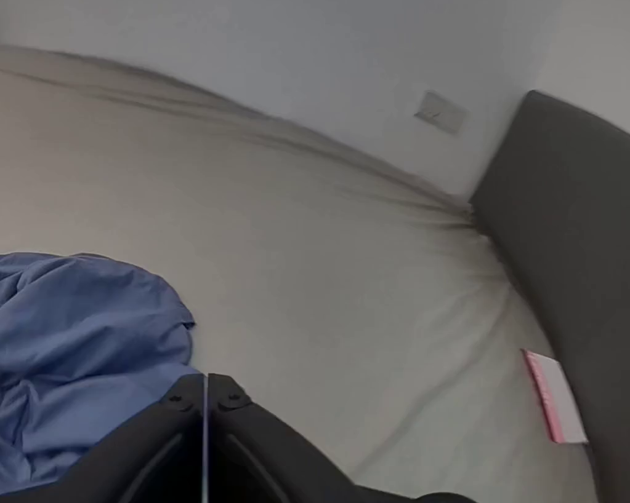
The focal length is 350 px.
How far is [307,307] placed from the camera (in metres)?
0.464

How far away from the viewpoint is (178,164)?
1.997 feet

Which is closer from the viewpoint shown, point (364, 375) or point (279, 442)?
point (279, 442)

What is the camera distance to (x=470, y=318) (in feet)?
2.102

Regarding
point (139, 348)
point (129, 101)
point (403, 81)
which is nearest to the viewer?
point (139, 348)

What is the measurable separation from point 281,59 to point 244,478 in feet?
3.745

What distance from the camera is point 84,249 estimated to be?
35.4 centimetres

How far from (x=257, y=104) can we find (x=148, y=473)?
116.3 centimetres

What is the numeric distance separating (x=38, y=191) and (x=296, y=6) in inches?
36.37

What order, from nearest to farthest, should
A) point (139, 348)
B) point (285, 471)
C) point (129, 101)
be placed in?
1. point (285, 471)
2. point (139, 348)
3. point (129, 101)

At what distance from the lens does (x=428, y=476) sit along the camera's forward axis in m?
0.343

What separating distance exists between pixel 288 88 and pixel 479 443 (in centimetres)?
105.4

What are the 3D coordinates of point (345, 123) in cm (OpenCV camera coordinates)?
(11.8, -42.0, 112.6)

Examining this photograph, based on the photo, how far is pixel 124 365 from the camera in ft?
0.873

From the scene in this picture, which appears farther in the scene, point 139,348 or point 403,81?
point 403,81

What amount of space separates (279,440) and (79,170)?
0.565 metres

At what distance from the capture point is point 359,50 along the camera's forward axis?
99.2 centimetres

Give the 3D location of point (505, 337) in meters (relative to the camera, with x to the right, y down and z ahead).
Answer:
(0.397, 0.172, 0.653)

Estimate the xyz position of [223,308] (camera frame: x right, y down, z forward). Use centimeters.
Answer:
(-10.4, 6.8, 39.6)

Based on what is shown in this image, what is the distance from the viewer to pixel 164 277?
387 millimetres

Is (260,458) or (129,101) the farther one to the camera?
(129,101)

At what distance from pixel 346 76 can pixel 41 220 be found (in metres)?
0.981

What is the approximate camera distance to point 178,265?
0.414 m
